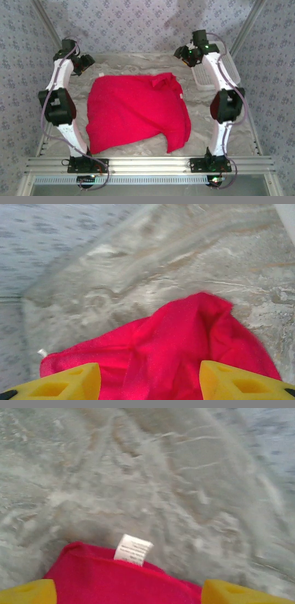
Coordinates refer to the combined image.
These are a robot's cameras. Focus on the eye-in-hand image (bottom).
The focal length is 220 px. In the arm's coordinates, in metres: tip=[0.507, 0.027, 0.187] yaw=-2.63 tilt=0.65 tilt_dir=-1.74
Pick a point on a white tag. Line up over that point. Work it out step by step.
White tag: pixel (133, 549)
Where the gripper would land: (71, 551)
Offset right in the picture: about 0.053 m
Offset up in the picture: about 0.003 m
Picture right, in the arm's axes = (cos(yaw), sin(yaw)) = (cos(-2.63), sin(-2.63)) = (-0.872, -0.490)
Picture up, in the arm's axes = (-sin(yaw), cos(yaw)) = (0.490, -0.872)
Move = offset right * picture right + offset up * picture up = 0.053 * (-0.872, -0.490) + 0.003 * (0.490, -0.872) = (-0.045, -0.029) m
Target = tip + move = (0.507, 0.027) + (-0.045, -0.029) = (0.462, -0.002) m
Length of the move = sqrt((-0.045)^2 + (-0.029)^2) = 0.054 m
Lined up to begin with (within 0.02 m)? 0.054 >= 0.02, so no
